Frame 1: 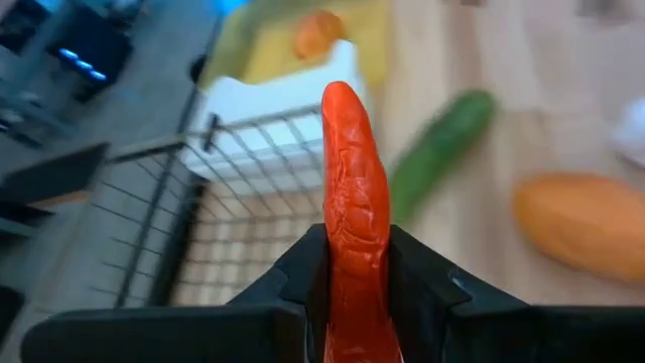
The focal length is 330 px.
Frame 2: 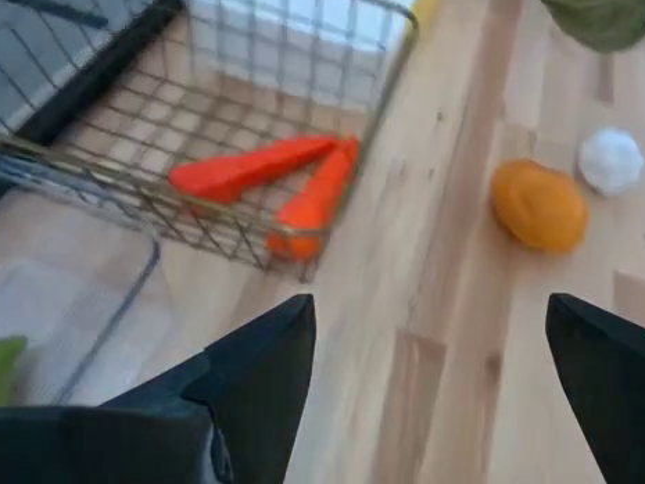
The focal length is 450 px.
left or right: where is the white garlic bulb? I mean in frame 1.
Right
